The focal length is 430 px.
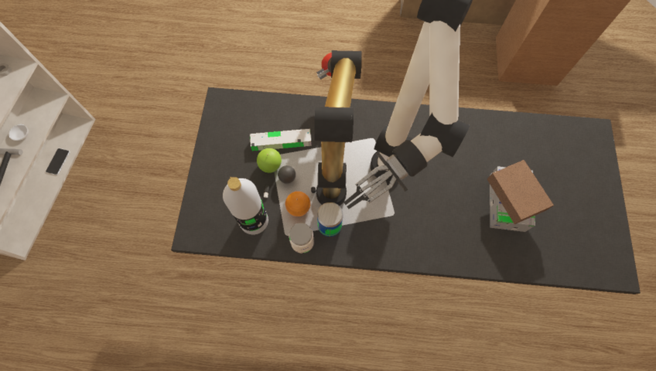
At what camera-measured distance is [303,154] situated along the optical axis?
4.606 feet

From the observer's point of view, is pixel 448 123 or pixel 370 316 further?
pixel 370 316

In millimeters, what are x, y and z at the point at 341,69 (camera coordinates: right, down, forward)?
(33, -282, 1047)

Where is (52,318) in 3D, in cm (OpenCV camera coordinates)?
(-128.6, 61.9, 200.6)

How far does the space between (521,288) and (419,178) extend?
1.072 m

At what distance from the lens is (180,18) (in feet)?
8.726

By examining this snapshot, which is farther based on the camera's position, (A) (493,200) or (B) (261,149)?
(B) (261,149)

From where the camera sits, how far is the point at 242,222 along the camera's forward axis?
3.893 feet

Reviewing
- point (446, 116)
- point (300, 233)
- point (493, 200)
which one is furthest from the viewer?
point (493, 200)

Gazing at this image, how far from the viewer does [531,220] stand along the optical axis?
1.252 meters

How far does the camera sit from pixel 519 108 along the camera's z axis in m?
2.435

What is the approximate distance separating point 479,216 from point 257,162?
2.312 ft

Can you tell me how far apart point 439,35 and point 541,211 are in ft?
2.136

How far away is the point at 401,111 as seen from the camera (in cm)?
108.6

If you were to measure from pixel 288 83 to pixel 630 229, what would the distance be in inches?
77.37

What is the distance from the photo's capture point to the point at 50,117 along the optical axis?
2.096 meters

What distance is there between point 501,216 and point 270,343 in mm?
1228

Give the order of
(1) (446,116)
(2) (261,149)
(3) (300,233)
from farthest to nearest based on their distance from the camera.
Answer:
(2) (261,149) → (3) (300,233) → (1) (446,116)

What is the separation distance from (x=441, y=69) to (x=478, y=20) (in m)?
2.050

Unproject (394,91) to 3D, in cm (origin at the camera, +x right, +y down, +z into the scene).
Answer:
(38.0, -54.0, 247.3)

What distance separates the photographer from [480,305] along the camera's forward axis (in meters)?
2.036

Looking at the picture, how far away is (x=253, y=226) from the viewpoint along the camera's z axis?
4.045ft
